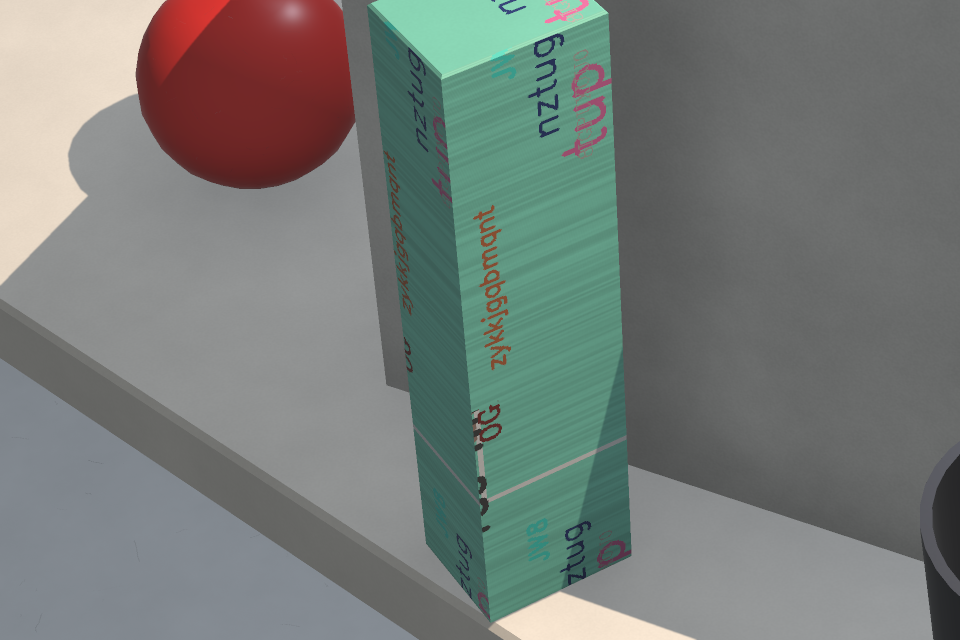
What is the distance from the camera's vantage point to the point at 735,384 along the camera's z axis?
2.712 ft

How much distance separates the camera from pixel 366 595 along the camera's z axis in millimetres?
871

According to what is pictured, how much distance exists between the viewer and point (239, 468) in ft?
2.91

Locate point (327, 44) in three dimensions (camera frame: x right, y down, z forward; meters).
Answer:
(-0.050, -0.090, 0.946)

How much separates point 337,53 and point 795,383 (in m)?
0.22

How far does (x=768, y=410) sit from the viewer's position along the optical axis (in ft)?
2.71

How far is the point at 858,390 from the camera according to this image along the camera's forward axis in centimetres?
80.4

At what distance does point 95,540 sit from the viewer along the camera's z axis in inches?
80.42

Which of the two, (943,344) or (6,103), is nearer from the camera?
(943,344)

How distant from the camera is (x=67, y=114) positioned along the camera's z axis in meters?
1.02

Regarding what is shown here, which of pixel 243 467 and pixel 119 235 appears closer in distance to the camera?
pixel 243 467

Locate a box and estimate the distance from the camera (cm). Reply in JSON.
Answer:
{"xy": [508, 285], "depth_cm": 75.1}

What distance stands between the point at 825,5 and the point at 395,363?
0.737 feet

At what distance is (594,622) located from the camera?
2.705 feet

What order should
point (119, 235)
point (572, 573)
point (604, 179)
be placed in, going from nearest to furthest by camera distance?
1. point (604, 179)
2. point (572, 573)
3. point (119, 235)

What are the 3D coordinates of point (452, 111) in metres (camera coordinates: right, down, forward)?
(-0.007, -0.051, 0.706)

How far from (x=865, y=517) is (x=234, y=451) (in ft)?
0.64

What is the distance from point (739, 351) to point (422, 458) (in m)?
0.10
